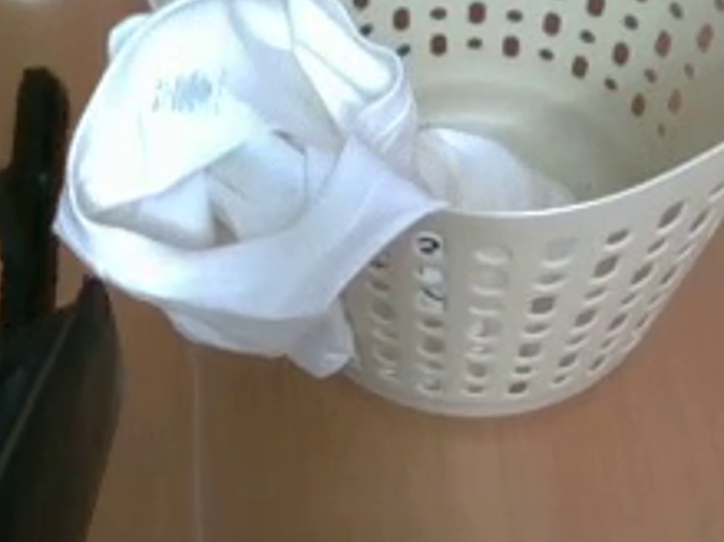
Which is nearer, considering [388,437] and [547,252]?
[547,252]

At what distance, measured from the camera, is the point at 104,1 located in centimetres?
111.0

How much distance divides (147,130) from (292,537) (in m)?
0.363

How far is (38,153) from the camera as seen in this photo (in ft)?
3.212

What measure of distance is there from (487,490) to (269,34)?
1.292 feet

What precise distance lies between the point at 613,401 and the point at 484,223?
0.349m

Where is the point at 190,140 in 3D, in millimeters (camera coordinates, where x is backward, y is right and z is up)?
(-565, -86, 66)

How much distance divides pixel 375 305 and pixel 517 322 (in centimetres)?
9.1

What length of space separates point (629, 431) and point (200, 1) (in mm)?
470

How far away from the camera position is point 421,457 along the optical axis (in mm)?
827

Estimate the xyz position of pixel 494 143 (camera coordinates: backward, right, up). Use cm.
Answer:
(-96.9, 12.0, 11.2)

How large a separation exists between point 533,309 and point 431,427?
22.3 cm

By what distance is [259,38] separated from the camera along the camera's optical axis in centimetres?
58.2

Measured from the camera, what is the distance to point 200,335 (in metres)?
0.560

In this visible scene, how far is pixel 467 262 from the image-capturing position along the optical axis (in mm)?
589

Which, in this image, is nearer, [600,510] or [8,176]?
[600,510]

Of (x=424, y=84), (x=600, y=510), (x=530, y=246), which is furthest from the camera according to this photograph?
(x=424, y=84)

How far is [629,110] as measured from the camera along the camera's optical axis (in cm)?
91.4

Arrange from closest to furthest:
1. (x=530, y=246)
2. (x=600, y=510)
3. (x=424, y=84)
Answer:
(x=530, y=246), (x=600, y=510), (x=424, y=84)

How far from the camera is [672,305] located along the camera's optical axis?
2.912ft

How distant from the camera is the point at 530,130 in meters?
0.964

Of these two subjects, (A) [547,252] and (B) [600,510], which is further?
(B) [600,510]

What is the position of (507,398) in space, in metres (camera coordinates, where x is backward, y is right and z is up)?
(-0.778, 0.108, -0.093)
